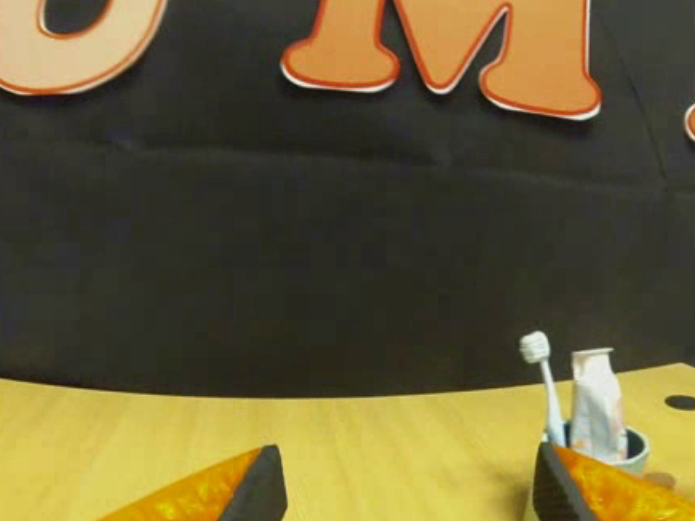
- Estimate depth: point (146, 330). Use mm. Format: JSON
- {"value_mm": 557}
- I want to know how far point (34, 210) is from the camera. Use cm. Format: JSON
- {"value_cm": 50.7}
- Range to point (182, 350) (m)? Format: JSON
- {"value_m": 0.568}
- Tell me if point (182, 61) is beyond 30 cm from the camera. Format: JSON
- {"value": true}
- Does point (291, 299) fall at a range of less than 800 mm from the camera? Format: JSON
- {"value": true}
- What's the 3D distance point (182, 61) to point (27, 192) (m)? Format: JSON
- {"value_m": 0.243}
